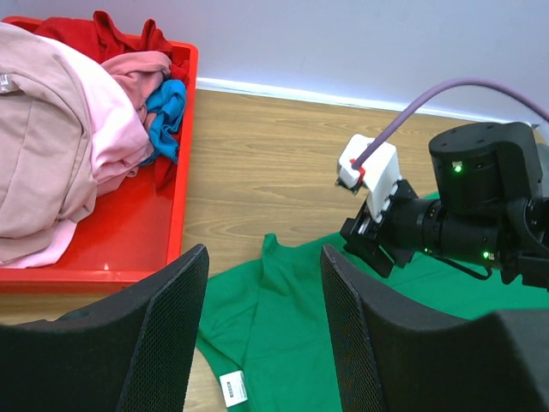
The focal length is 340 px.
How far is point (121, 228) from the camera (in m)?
0.44
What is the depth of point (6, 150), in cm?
34.4
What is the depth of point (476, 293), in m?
0.51
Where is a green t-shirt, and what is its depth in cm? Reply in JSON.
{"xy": [263, 324], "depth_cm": 40.7}
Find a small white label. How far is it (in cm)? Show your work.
Location: (233, 388)
Edge pixels: (222, 391), (244, 386)
Span in the image = √((244 - 222)² + (391 - 386)²) = 23 px
True span ≈ 2.5 cm
Distance = focal length · true span / span in the image = 340 · 2.5 / 23 = 37.0 cm
